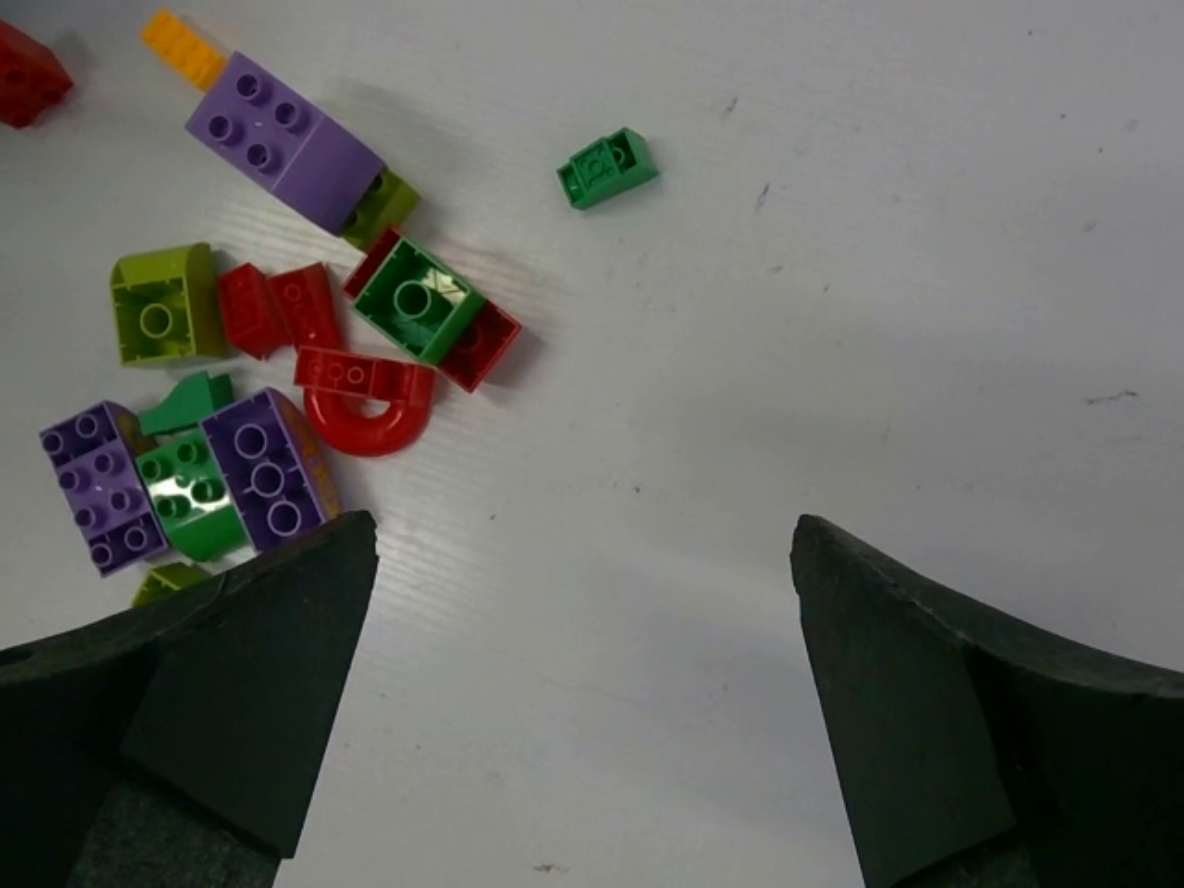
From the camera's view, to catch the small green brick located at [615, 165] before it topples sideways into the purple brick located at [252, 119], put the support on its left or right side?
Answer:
left
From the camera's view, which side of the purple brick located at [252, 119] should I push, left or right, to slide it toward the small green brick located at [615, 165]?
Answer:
left
